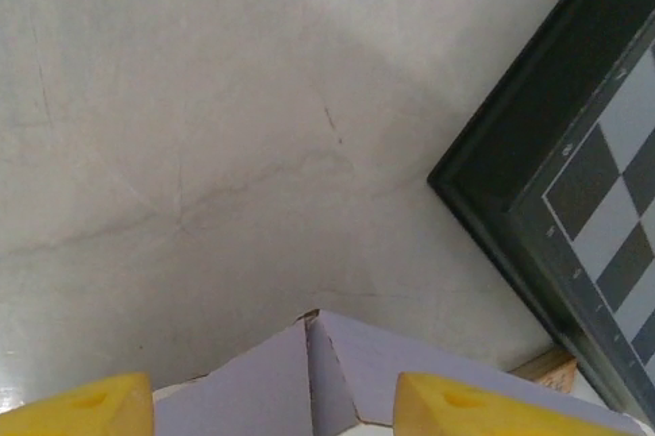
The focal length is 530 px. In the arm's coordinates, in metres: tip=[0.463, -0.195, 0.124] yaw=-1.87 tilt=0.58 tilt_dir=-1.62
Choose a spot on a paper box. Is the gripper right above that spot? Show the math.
Paper box: pixel (293, 415)
Where the gripper would land: (108, 230)
Error right in the picture ≈ 0.011 m
Error up in the picture ≈ -0.015 m
Picture right, in the arm's axes = (cos(yaw), sin(yaw)) = (cos(-1.87), sin(-1.87)) = (-0.295, -0.956)
Picture up, in the arm's axes = (-sin(yaw), cos(yaw)) = (0.956, -0.295)
Move = error right × picture right + error up × picture up = 0.011 × (-0.295, -0.956) + (-0.015) × (0.956, -0.295) = (-0.018, -0.006) m
Target = tip + move = (0.463, -0.195) + (-0.018, -0.006) = (0.445, -0.201) m
Length of the move = √((-0.018)² + (-0.006)²) = 0.019 m
Lined up (within 0.02 m)? 0.019 < 0.02, so yes
